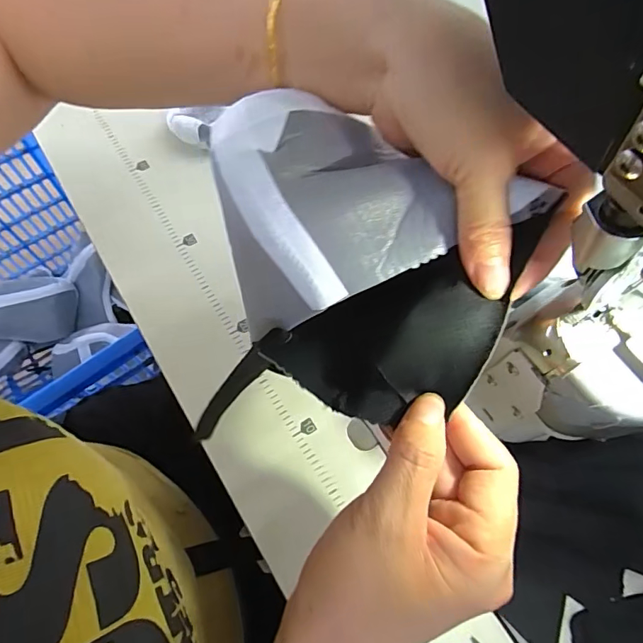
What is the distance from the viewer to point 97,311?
2.958ft

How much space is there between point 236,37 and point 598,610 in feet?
1.299

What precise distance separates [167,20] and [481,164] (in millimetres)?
151

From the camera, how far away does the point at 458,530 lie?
177mm

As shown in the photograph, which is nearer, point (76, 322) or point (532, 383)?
point (532, 383)

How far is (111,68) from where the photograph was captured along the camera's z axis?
0.238 meters

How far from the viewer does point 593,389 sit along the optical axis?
0.186 meters

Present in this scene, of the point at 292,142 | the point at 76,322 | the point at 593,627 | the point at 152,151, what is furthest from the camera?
the point at 76,322

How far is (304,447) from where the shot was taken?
1.154 feet

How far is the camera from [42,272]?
943 mm

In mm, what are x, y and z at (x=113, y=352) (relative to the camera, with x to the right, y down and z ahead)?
(-241, 36, 535)

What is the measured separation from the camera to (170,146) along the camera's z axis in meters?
0.462

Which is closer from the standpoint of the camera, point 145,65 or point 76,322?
point 145,65

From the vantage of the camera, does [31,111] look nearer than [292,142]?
No

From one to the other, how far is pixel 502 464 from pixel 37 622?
7.45 inches

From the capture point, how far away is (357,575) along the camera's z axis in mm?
170

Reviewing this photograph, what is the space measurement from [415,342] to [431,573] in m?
0.090

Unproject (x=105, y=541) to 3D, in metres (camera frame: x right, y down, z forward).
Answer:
(-0.096, 0.098, 0.204)

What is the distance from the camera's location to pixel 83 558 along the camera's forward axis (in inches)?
7.64

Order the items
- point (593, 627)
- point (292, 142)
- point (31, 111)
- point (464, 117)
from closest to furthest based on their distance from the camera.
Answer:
point (464, 117) → point (292, 142) → point (31, 111) → point (593, 627)

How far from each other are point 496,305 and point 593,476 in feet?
0.575

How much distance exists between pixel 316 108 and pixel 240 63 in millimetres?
43

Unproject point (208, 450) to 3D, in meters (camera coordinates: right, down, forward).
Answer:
(-0.085, 0.097, 0.348)
